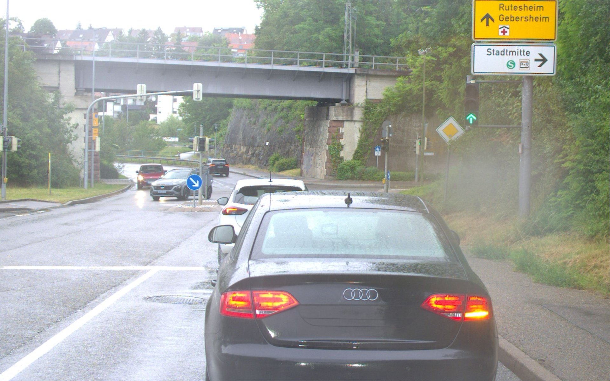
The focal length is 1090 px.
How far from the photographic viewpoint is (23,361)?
8648mm

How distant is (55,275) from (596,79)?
12.5 m

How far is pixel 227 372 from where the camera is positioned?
5836 millimetres

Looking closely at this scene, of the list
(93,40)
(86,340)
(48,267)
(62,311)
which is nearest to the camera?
(86,340)

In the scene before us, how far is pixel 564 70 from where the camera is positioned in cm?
2058

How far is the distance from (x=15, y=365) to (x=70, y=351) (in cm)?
72

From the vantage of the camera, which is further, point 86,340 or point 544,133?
point 544,133

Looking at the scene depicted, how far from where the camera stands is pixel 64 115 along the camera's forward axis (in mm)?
66344

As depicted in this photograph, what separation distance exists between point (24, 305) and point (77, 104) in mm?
55029

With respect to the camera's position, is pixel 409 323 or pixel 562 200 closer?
pixel 409 323

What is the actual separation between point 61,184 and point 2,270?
4005 cm

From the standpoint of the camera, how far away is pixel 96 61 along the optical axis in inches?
3020

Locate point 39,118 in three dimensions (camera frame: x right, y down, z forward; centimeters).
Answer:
(-1599, -410, 6608)

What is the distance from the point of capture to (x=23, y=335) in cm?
1006

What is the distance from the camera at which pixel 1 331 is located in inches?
407

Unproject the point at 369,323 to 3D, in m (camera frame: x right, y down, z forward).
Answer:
(0.35, 0.72, 5.76)

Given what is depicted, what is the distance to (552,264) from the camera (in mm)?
16892

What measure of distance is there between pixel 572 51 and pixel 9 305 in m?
15.6

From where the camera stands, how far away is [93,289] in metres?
14.0

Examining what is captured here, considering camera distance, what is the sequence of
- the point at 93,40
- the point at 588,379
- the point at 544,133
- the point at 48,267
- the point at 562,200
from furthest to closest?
the point at 93,40 > the point at 544,133 > the point at 562,200 > the point at 48,267 > the point at 588,379

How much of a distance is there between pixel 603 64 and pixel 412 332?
18645mm

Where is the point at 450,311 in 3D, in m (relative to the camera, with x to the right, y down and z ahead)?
(0.77, 0.65, 5.65)

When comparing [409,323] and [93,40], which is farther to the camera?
[93,40]
